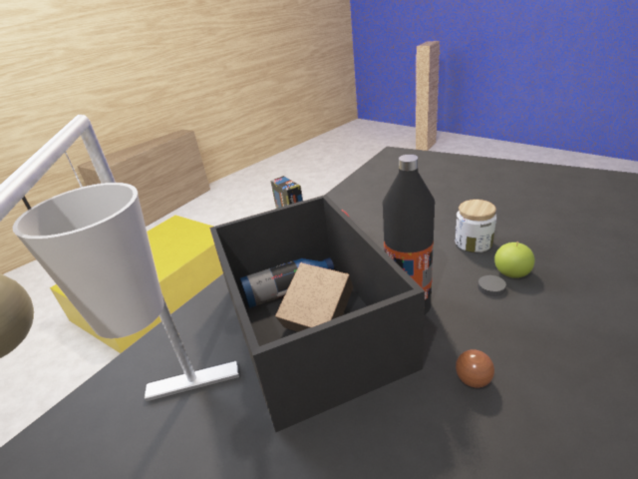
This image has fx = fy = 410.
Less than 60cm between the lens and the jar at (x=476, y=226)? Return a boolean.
false
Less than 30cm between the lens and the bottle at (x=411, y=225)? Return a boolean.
false
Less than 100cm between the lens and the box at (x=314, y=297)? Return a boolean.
true
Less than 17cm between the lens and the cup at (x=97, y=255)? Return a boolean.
false
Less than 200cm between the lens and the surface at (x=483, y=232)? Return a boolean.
true
